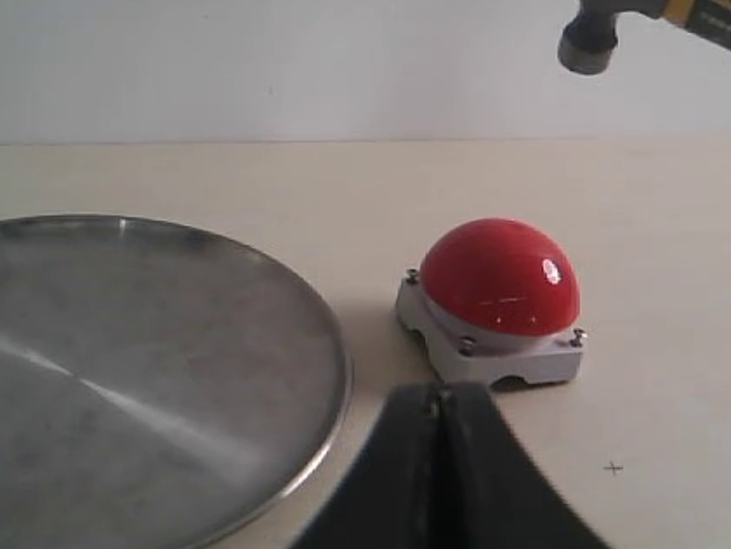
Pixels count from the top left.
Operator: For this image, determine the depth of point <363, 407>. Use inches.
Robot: 17.4 inches
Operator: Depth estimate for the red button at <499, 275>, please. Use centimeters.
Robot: 44.8 centimeters
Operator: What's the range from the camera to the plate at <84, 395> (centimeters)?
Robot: 42.1 centimeters
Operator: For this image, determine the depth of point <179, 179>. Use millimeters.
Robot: 622 millimeters
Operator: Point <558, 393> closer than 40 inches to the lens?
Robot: yep
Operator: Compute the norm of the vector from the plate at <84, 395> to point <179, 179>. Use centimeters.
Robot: 23.7 centimeters
